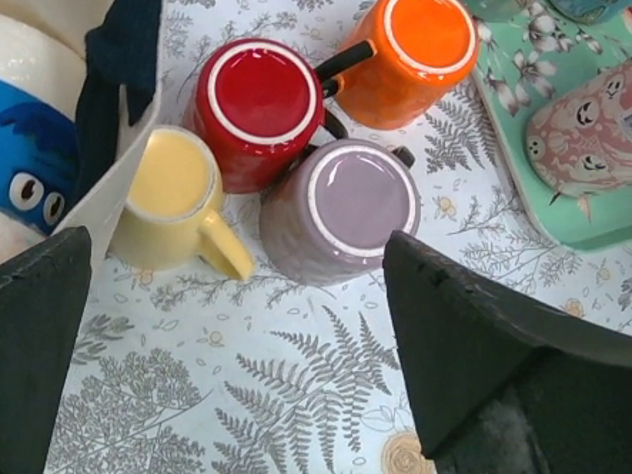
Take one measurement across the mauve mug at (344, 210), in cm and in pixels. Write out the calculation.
True size ≈ 12.5 cm
Endpoints: (283, 272), (406, 149)
Size in pixels = √((406 - 283)² + (272 - 149)²) = 174 px
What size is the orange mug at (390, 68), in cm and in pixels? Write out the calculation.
True size ≈ 11.6 cm
Endpoints: (346, 113), (458, 1)
Size in pixels = √((458 - 346)² + (113 - 1)²) = 158 px
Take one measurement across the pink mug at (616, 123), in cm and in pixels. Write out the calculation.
True size ≈ 8.5 cm
Endpoints: (603, 71), (631, 183)
Size in pixels = √((631 - 603)² + (183 - 71)²) = 115 px
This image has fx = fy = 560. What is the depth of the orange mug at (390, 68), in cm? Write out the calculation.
Depth = focal length × true size / size in pixels = 560 × 11.6 / 158 = 41.1 cm
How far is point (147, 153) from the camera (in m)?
0.304
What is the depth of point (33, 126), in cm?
29.8
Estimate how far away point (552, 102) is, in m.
0.450
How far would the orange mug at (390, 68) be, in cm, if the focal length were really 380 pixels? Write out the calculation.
Depth = focal length × true size / size in pixels = 380 × 11.6 / 158 = 27.9 cm
